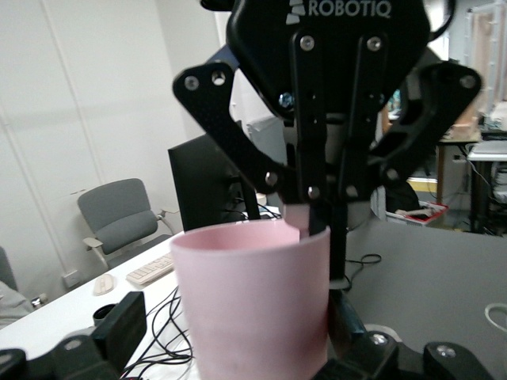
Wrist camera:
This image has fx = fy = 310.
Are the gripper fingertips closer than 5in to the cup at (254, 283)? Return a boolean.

True

